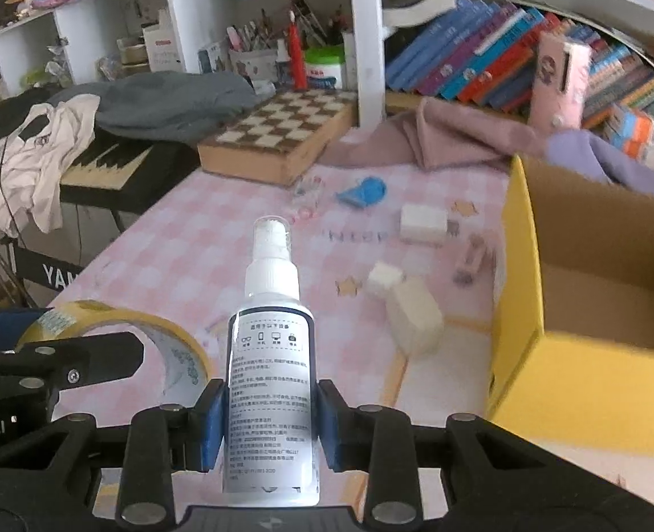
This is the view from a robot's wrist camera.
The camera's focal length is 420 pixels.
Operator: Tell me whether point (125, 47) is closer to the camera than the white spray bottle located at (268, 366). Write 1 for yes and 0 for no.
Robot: 0
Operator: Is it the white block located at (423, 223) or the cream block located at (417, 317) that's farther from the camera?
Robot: That would be the white block.
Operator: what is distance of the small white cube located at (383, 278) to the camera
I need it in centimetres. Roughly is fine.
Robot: Close to 38 cm.
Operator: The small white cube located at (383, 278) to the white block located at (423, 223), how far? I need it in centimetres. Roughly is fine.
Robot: Looks like 10 cm.
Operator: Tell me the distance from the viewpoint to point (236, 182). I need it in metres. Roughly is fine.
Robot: Looks like 0.57 m.
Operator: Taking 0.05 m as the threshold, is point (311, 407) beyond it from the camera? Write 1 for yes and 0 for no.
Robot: 1
